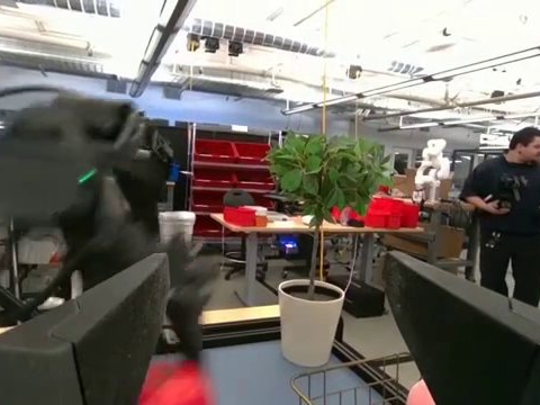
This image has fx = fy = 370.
**Question:** Distance between the surface at (x=405, y=160) and the person near (x=514, y=197) please
Report lengths in feet. Answer in JSON.
**Answer:** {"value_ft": 9.9}

**Question:** How far away does the person near (x=514, y=197) sit from the point where this was shot? Report lengths in feet. Answer in JSON.
**Answer:** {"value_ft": 8.6}

**Question:** Which object has the greater depth, the surface at (x=349, y=170) or the surface at (x=257, y=100)? Answer in JSON.
**Answer:** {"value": "surface at (x=257, y=100)"}

